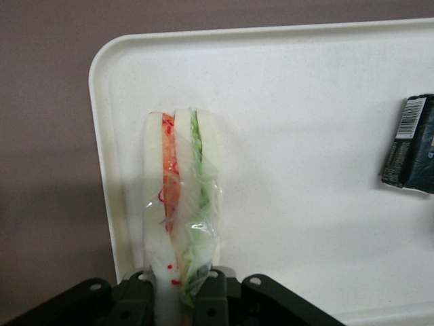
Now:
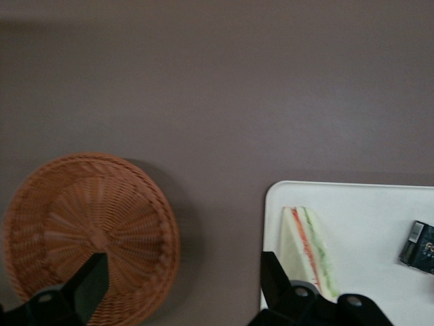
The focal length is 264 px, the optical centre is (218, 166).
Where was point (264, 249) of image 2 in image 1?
[113, 200]
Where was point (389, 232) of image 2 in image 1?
[359, 130]
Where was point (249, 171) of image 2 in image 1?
[48, 29]
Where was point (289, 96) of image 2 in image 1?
out of view
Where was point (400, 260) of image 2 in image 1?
[382, 180]
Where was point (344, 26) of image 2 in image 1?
out of view
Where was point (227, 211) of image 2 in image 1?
[17, 129]
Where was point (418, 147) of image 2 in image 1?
out of view
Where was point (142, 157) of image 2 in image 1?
out of view
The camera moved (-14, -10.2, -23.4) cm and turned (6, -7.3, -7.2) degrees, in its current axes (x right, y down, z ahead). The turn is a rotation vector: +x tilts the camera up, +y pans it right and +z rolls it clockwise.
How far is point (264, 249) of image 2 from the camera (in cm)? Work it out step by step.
In image 1: (113, 200)
Lens distortion: small
With the camera's turn undone = (113, 200) rotated by (-6, 7.3, 7.2) degrees = (144, 215)
Disparity in x = 144 − 264 = -120 px
Pixels from centre = 144 − 218 = -74 px
Depth = (focal length × move right − pixels from centre × move ahead) ÷ disparity = (264 × (-14) − (-74) × (-23.4)) ÷ (-120) = (-3696 − 1731.6) ÷ (-120) = -5427.6 ÷ (-120) = 45.2 cm
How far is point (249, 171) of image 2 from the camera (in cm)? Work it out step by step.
In image 1: (48, 29)
Lens distortion: small
With the camera's turn undone = (48, 29) rotated by (-6, 7.3, 7.2) degrees = (113, 54)
Disparity in x = 113 − 249 = -136 px
Pixels from centre = 113 − 218 = -105 px
Depth = (focal length × move right − pixels from centre × move ahead) ÷ disparity = (264 × (-14) − (-105) × (-23.4)) ÷ (-136) = (-3696 − 2457) ÷ (-136) = -6153 ÷ (-136) = 45.2 cm
